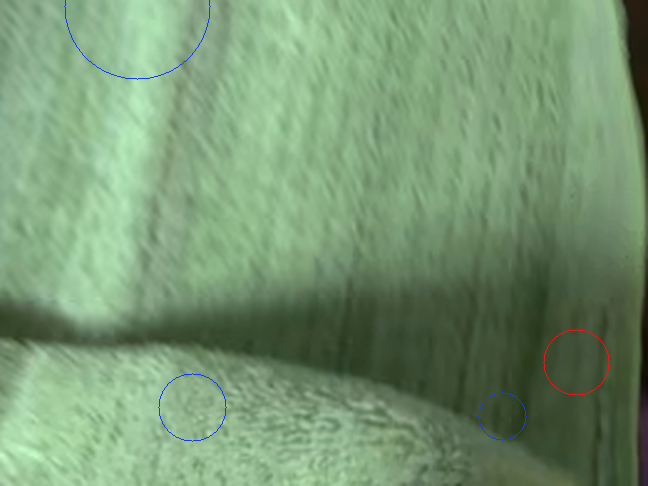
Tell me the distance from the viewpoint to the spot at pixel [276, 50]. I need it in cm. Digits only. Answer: 20.6
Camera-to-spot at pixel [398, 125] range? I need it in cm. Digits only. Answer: 18.9
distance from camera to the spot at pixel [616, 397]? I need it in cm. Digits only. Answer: 15.3
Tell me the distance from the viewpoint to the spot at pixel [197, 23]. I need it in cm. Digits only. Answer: 21.7
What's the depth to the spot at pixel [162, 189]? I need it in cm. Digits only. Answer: 21.1
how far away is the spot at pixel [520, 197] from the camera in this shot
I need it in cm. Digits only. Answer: 17.4
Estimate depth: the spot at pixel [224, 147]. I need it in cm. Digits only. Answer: 20.6
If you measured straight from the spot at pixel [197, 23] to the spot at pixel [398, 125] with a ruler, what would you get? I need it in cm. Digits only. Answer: 6.4
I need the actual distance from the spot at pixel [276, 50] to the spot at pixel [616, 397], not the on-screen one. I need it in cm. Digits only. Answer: 11.8
